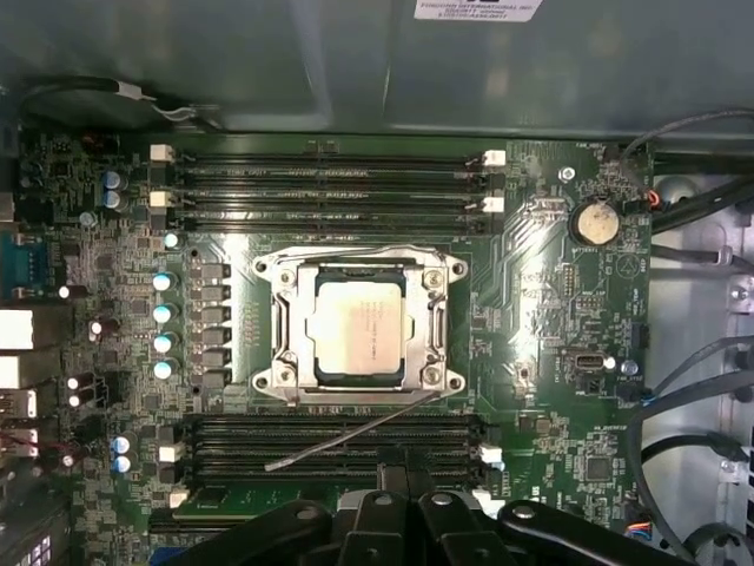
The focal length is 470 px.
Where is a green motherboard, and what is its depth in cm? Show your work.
Position in the image: (543, 223)
Edges: (65, 347), (643, 352)
Span in the image = √((643 - 65)² + (352 - 347)²) = 578 px
Real span ≈ 28.8 cm
Distance from the camera = focal length · real span / span in the image = 470 · 28.8 / 578 = 23.4 cm
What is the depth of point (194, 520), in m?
0.220
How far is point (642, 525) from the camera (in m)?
0.232
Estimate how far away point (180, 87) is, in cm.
18.0
